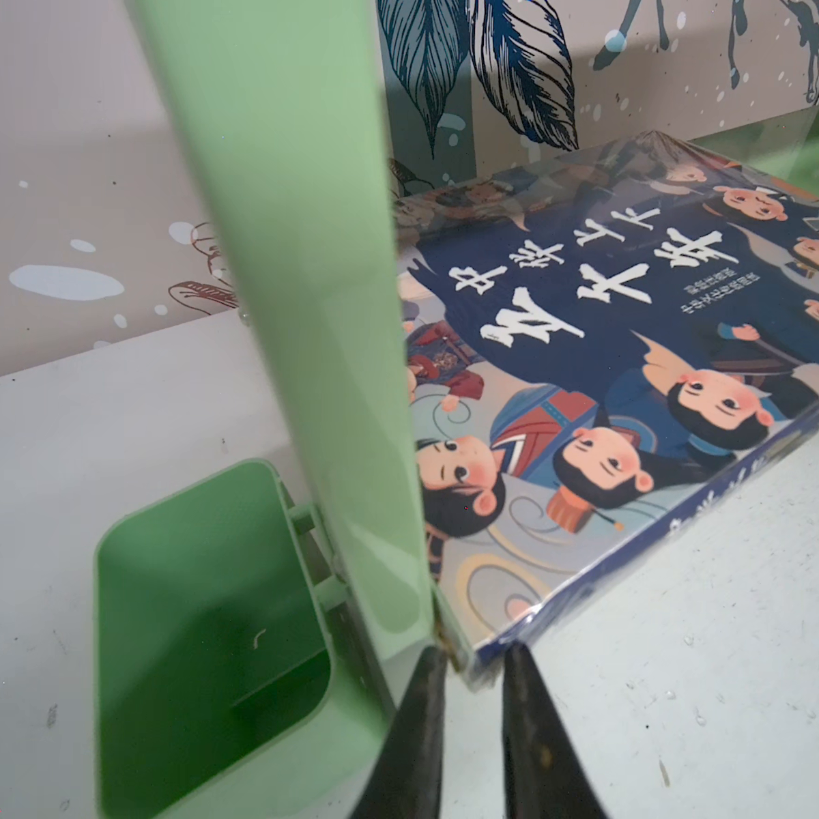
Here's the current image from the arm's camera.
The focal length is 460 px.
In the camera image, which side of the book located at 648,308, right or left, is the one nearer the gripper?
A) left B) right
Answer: A) left
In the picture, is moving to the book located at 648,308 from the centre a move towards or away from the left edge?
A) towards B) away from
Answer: B) away from
